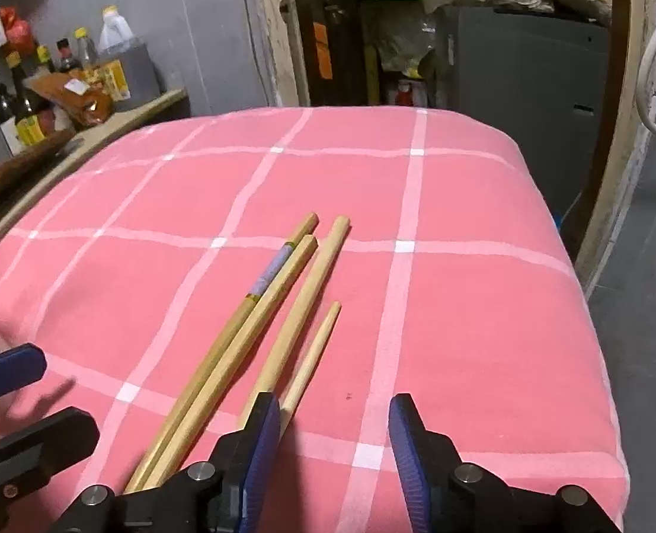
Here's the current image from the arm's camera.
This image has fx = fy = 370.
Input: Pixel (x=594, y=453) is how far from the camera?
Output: 9.4 centimeters
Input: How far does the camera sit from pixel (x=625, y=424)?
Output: 57.9 centimeters
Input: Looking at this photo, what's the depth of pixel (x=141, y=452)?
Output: 11.7 centimeters
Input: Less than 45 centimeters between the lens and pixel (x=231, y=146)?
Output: Yes
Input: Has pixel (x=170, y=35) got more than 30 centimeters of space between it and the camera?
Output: Yes
